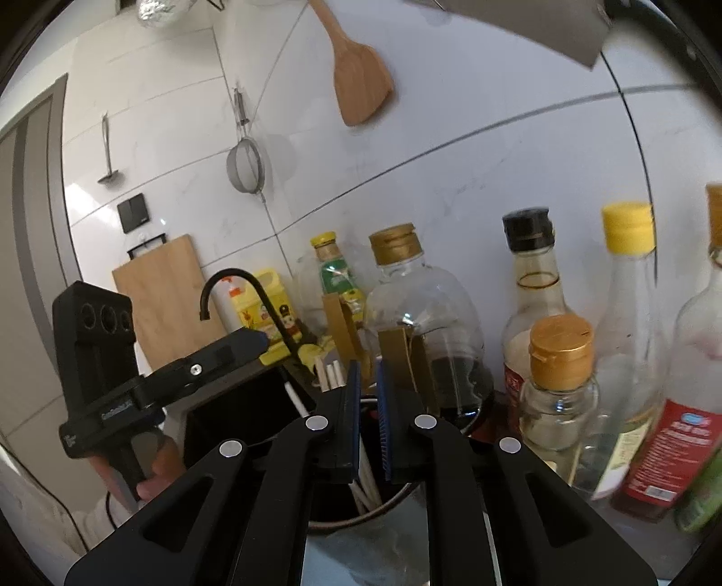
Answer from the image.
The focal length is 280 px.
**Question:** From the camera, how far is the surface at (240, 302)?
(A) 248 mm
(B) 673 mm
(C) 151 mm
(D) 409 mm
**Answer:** (B) 673 mm

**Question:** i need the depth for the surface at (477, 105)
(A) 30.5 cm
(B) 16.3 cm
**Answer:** (B) 16.3 cm

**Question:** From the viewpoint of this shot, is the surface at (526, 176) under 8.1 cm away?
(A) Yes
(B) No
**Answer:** (B) No

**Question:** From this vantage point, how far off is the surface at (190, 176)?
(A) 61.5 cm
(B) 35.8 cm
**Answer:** (A) 61.5 cm

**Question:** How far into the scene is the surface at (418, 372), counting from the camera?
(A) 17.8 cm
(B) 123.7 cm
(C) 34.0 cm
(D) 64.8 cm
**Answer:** (A) 17.8 cm

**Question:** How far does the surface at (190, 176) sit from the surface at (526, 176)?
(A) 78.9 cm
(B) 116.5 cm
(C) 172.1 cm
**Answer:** (A) 78.9 cm

